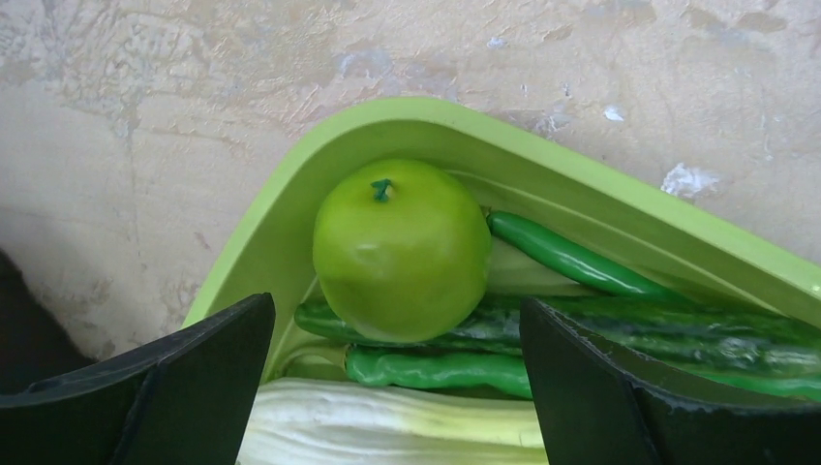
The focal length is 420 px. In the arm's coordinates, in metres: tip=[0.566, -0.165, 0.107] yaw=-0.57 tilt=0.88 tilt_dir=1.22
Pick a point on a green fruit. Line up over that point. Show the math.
Green fruit: at (400, 230)
Spot straight below the gripper: (404, 298)
Gap right in the image ~ 0.000 m
Gap up in the image ~ 0.026 m
Image right, in the arm's axes = (cos(yaw), sin(yaw)) = (cos(-0.57), sin(-0.57)) = (0.842, -0.540)
Image up, in the arm's axes = (-sin(yaw), cos(yaw)) = (0.540, 0.842)
Move = gap right * image right + gap up * image up = 0.000 * (0.842, -0.540) + 0.026 * (0.540, 0.842) = (0.014, 0.022) m
Goal = tip + move = (0.566, -0.165) + (0.014, 0.022) = (0.580, -0.143) m
Distance to move = sqrt(0.014**2 + 0.022**2) = 0.026 m
Lined up before moving (within 0.02 m)? 0.026 >= 0.02, so no
